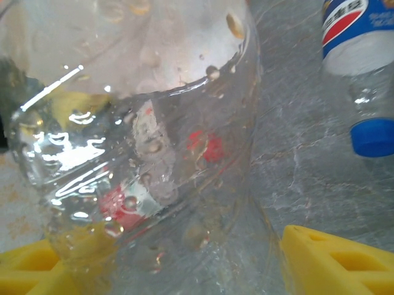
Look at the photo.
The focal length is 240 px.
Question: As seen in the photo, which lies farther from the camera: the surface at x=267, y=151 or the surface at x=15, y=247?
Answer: the surface at x=15, y=247

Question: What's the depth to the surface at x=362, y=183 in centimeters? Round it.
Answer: 20 cm

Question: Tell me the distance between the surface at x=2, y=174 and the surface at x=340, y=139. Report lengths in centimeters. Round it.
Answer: 74 cm

